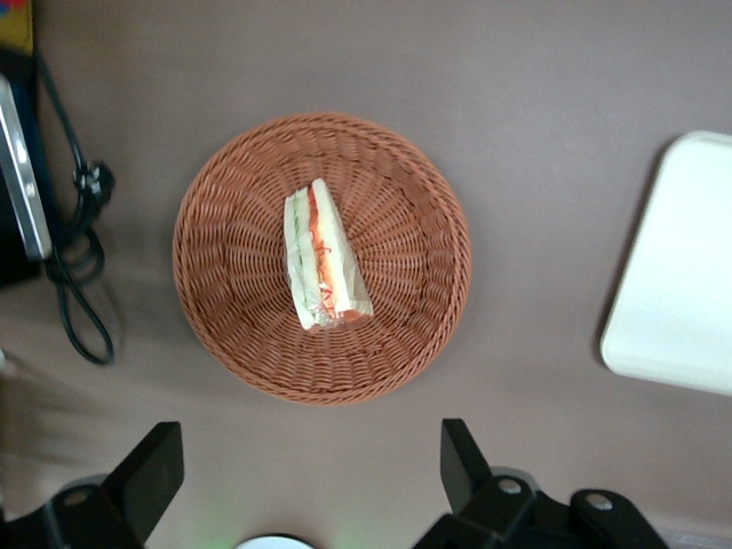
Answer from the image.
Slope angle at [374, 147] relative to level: 62°
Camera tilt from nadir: 14°
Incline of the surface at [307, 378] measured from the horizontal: 56°
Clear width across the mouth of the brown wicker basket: 273 millimetres
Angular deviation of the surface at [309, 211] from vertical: 40°
